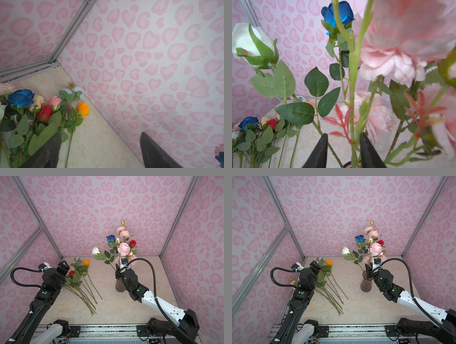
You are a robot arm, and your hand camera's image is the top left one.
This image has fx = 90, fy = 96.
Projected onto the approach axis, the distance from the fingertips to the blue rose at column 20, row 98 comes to 16 cm.
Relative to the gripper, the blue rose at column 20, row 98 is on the left.
